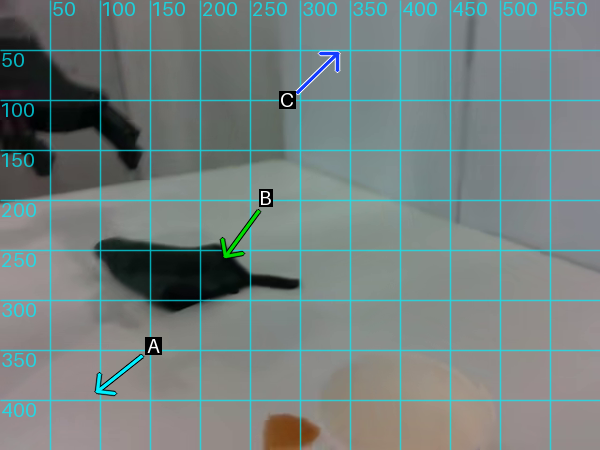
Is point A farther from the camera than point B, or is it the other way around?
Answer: Point B.
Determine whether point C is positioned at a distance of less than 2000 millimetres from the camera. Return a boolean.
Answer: True
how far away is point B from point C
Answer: ~381 millimetres.
